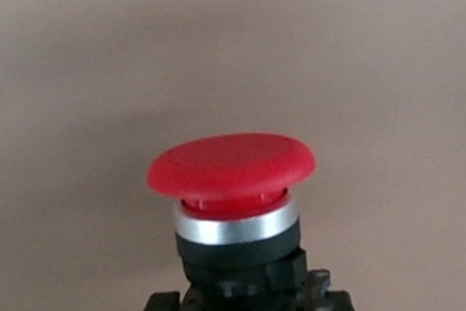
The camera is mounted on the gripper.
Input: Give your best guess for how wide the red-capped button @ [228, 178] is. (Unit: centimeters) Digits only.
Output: 3.6
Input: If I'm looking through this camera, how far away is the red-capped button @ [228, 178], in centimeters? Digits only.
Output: 13.4
